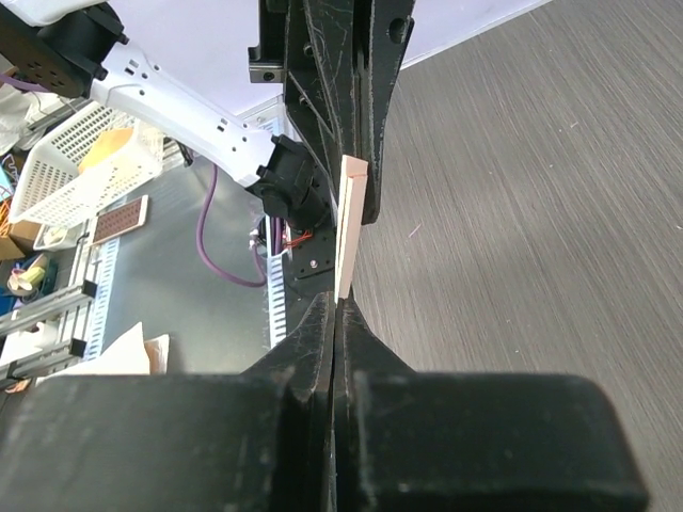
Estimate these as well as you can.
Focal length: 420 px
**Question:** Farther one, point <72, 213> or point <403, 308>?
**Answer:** point <72, 213>

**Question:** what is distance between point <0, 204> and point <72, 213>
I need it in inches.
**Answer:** 10.8 in

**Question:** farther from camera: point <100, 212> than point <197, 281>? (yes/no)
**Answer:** yes

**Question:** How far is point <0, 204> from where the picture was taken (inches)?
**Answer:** 38.8 in

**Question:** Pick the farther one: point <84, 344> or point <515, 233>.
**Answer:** point <84, 344>

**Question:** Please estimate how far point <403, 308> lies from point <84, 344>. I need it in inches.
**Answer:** 22.6 in

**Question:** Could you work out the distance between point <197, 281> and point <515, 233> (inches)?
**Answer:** 19.2 in

